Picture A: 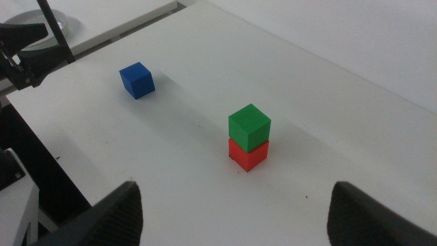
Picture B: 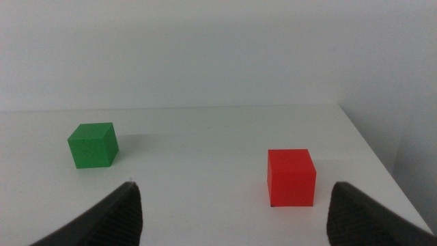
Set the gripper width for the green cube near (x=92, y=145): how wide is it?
6.8 centimetres

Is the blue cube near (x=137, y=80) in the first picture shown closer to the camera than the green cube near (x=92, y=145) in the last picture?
no

